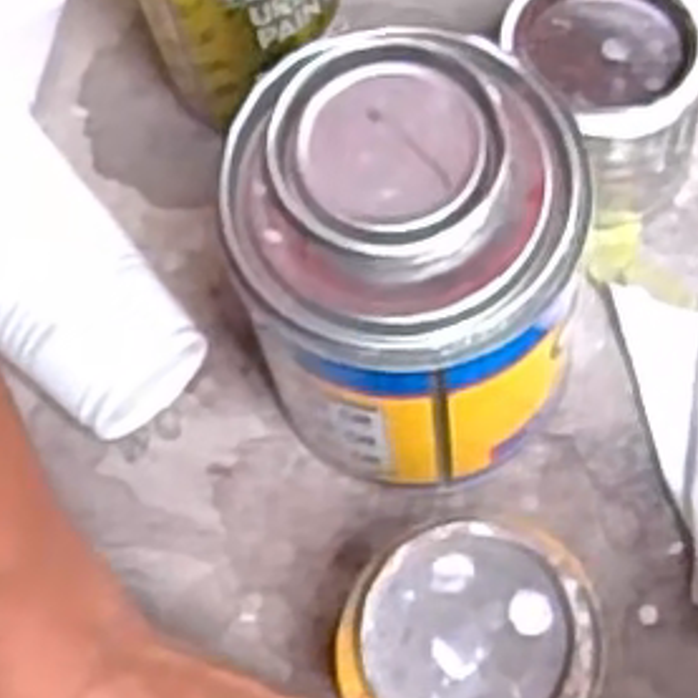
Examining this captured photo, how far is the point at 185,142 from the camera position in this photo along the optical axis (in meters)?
0.580

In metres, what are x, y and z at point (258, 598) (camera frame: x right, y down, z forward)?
(-0.029, 0.082, 0.514)

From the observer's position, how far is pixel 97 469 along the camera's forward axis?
1.757ft

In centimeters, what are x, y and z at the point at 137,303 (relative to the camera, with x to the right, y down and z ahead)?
(-7.0, -1.6, 50.8)

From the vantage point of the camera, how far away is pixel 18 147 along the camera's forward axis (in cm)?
52.1

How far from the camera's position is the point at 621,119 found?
483mm

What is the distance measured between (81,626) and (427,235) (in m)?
0.131

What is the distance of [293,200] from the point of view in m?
0.407

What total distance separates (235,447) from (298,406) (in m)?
0.025

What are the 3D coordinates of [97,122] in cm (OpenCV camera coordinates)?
(-9.7, -8.8, 58.7)

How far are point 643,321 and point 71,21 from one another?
260 mm

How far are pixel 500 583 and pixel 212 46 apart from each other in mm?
204

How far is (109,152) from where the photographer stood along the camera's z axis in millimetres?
582

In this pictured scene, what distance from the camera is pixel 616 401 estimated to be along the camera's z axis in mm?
529

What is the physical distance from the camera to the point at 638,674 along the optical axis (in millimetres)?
496

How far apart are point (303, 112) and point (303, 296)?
0.051 meters

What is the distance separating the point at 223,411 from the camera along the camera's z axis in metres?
0.536

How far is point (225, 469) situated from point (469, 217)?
6.55 inches
